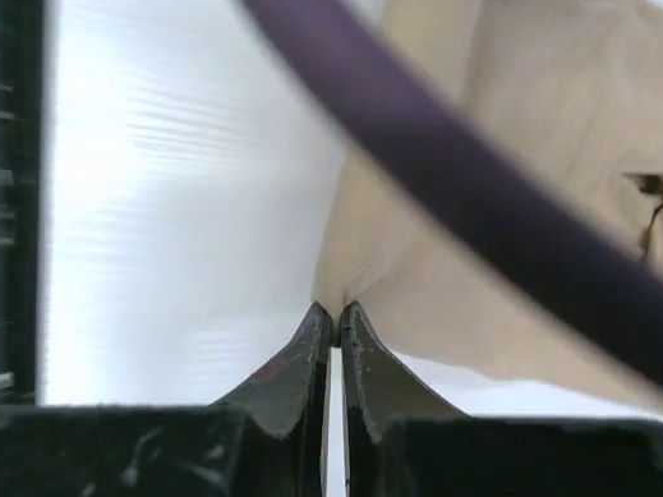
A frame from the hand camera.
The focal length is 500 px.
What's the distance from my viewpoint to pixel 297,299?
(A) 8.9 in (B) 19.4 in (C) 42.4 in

(A) 8.9 in

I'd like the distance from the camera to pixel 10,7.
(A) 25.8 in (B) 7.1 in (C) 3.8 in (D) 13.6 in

(B) 7.1 in

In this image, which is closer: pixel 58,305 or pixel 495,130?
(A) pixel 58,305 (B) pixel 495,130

(A) pixel 58,305

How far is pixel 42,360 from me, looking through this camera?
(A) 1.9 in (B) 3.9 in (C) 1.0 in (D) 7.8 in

(D) 7.8 in

